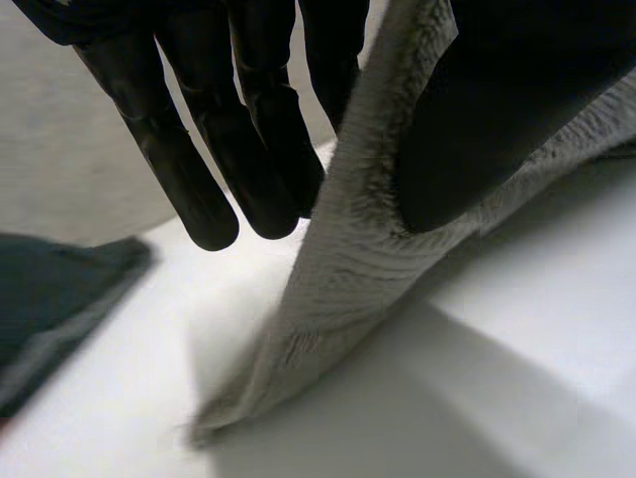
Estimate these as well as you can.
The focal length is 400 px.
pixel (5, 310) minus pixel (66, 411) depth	0.044 m
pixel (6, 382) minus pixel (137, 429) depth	0.037 m
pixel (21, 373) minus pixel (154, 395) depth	0.029 m
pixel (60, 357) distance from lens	0.222 m
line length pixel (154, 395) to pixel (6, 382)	0.085 m
